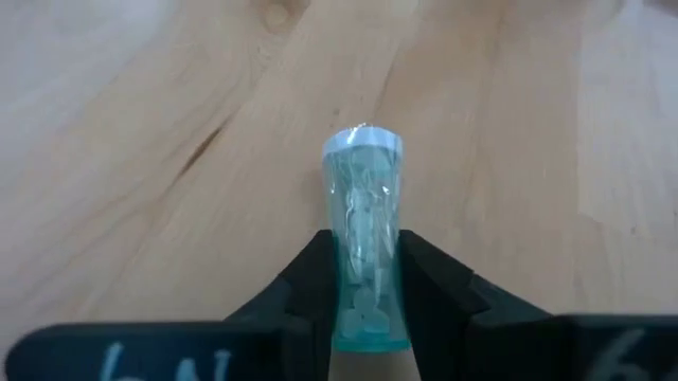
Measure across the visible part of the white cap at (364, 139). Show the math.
Actual size ≈ 2.4 cm
Edges: (326, 141), (401, 138)
Size in the image = √((401 − 326)² + (141 − 138)²) = 75 px
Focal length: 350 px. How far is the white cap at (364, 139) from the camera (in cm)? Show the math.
Distance = focal length × actual size / size in the image = 350 × 2.4 / 75 = 11.2 cm
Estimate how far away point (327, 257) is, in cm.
8.4
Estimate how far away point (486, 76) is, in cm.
16.9
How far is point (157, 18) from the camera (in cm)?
14.7
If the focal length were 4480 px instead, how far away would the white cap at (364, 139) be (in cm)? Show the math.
Distance = focal length × actual size / size in the image = 4480 × 2.4 / 75 = 143.4 cm
